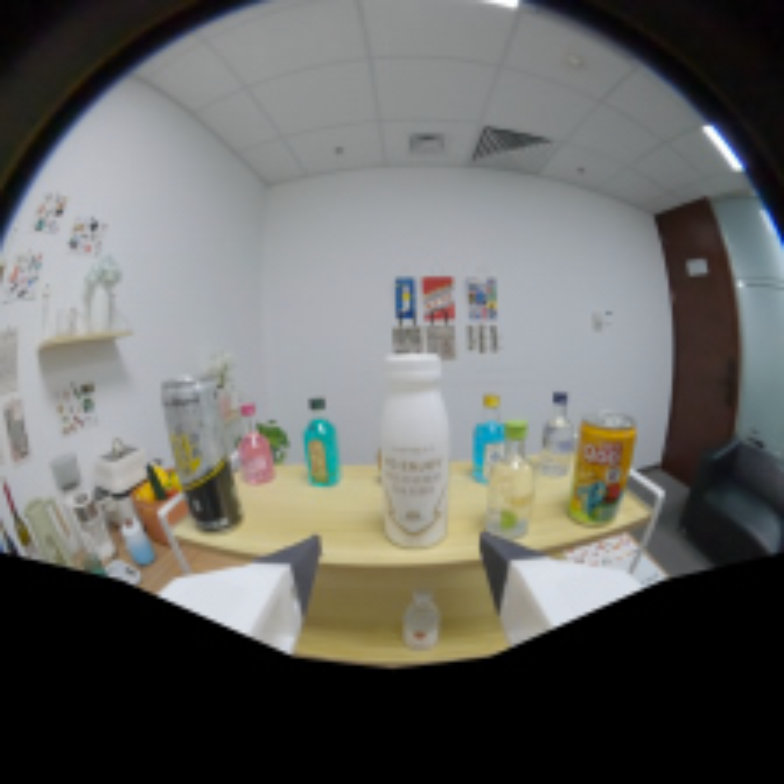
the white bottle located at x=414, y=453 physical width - 0.05 meters
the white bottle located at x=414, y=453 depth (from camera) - 0.21 meters
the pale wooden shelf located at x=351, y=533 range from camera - 0.24 meters
